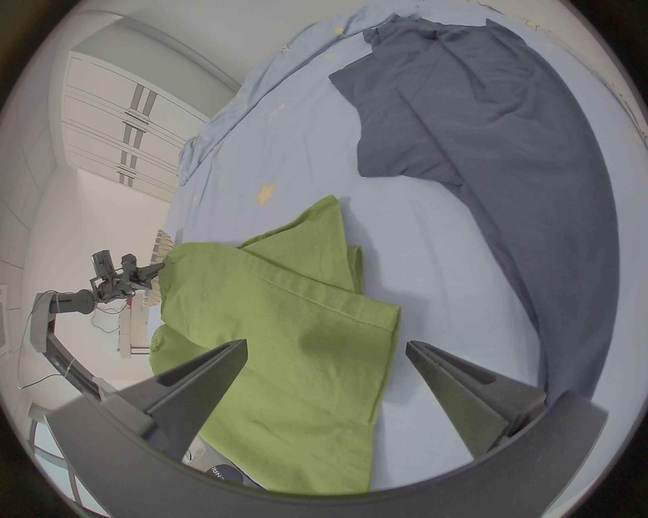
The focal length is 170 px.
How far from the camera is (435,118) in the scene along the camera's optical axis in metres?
0.105

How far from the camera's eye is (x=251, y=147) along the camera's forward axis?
317mm

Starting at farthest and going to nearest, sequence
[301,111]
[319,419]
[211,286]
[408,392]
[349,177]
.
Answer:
1. [301,111]
2. [211,286]
3. [349,177]
4. [319,419]
5. [408,392]

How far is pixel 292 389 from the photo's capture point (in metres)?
0.109

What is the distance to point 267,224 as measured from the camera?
0.209 meters

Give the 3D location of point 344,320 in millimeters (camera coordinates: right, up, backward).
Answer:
(12, -37, -101)

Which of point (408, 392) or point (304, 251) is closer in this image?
point (408, 392)

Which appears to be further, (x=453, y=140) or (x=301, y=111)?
(x=301, y=111)

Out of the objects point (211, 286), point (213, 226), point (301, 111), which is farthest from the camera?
point (213, 226)

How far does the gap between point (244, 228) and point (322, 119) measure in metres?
0.192

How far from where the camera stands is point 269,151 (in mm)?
262

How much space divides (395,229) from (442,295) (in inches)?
2.15

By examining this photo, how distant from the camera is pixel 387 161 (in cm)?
12.7

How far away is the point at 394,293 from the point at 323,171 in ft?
0.469

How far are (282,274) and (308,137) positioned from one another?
19.6 centimetres

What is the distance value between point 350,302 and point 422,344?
4.7cm

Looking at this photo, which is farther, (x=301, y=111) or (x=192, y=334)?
(x=301, y=111)

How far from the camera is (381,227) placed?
0.415 feet

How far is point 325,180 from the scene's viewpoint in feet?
0.563

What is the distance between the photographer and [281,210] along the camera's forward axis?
200mm

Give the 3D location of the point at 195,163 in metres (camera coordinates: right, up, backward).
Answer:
(-0.616, 0.459, -0.663)

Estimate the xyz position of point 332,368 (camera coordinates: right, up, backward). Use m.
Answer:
(0.005, -0.065, -0.094)

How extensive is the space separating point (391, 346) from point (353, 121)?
0.749 ft
